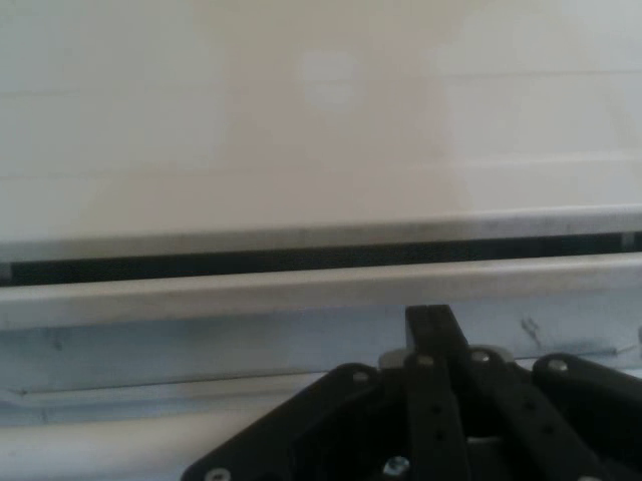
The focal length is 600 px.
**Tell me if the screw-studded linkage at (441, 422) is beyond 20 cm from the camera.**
no

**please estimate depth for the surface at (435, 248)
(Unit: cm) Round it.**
about 20 cm

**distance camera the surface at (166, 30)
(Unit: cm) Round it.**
about 21 cm

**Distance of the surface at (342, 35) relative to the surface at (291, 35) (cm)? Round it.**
about 2 cm

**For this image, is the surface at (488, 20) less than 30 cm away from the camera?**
yes

